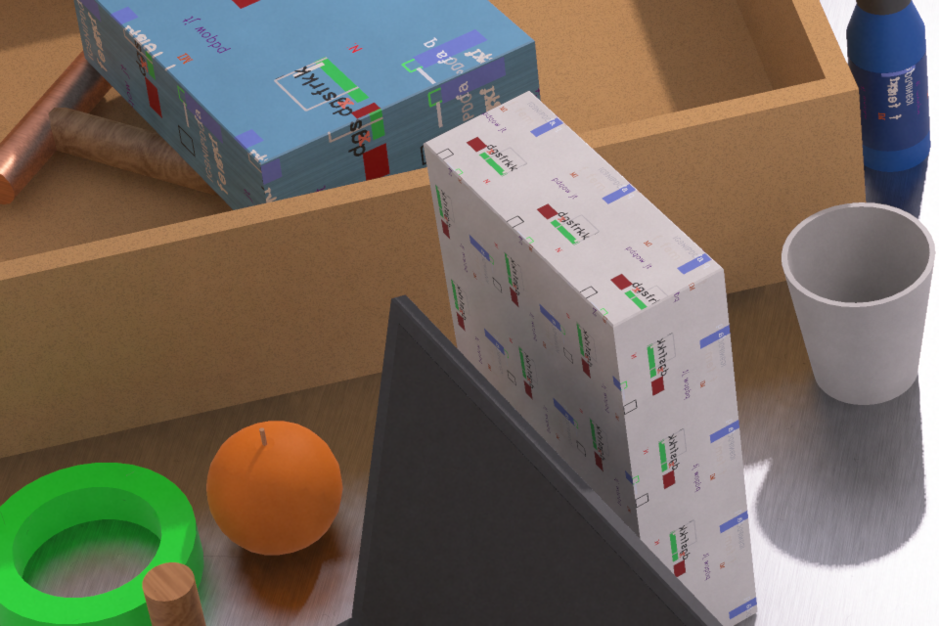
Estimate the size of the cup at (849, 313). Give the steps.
Actual size ≈ 10.1 cm
Edge pixels: (836, 399), (866, 203)
Size in the image = √((866 − 836)² + (399 − 203)²) = 198 px
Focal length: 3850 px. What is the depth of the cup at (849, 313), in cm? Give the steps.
Distance = focal length × actual size ÷ size in the image = 3850 × 10.1 ÷ 198 = 196.4 cm
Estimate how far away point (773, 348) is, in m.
2.003
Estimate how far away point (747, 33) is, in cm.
218.7
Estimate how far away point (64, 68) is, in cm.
223.8
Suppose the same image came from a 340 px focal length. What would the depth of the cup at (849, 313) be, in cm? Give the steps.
Distance = focal length × actual size ÷ size in the image = 340 × 10.1 ÷ 198 = 17.3 cm
